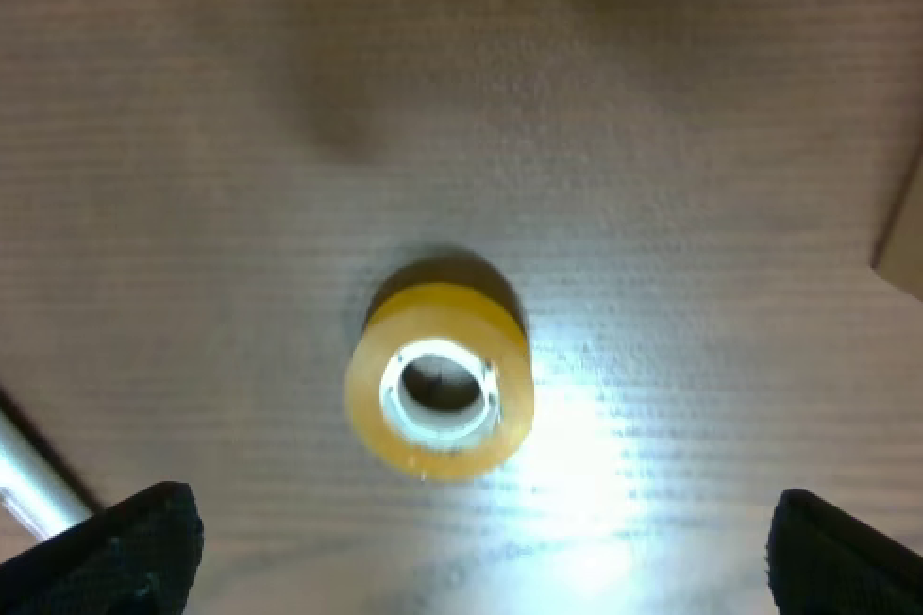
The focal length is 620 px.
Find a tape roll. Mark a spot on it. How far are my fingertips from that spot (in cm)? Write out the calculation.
Where the fingertips would meet: at (472, 520), depth ≈ 9.5 cm
Tape roll: at (442, 321), depth ≈ 16.6 cm
Ahead = object depth − fingertip depth = 16.6 − 9.5 = 7.1 cm
Right of the fingertips ≈ -0.9 cm
Down from the fingertips ≈ -2.9 cm
Straight-line distance = √(ahead² + right² + down²) = √(7.1² + (-0.9)² + (-2.9)²) = 7.7 cm
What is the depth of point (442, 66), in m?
0.158
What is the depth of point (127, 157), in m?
0.169
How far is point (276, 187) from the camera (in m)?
0.171
